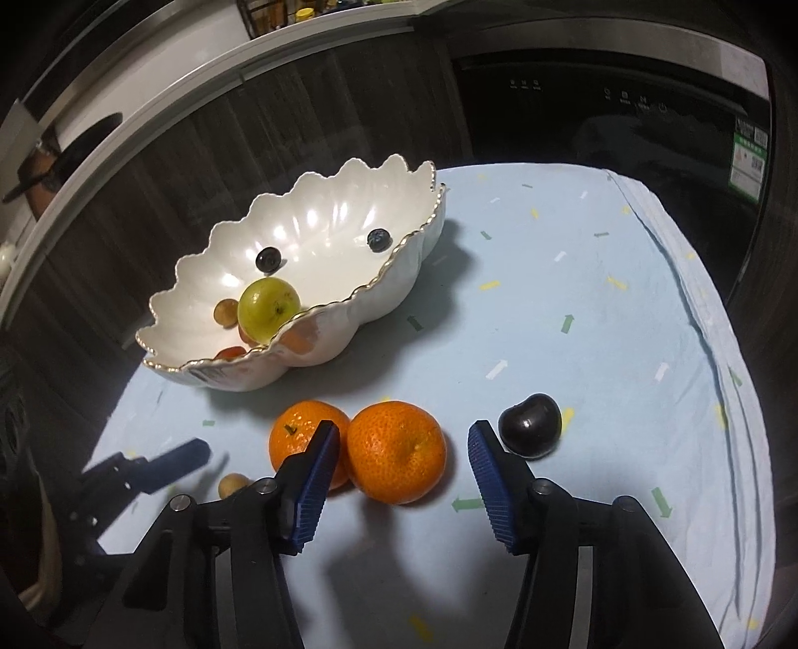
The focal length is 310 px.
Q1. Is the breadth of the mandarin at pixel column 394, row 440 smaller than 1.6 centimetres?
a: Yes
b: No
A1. b

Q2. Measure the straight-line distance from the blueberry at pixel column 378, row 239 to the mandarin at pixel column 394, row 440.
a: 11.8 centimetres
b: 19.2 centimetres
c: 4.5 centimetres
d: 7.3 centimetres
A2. b

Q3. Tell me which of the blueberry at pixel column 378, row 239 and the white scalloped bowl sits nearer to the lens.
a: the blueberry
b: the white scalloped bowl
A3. a

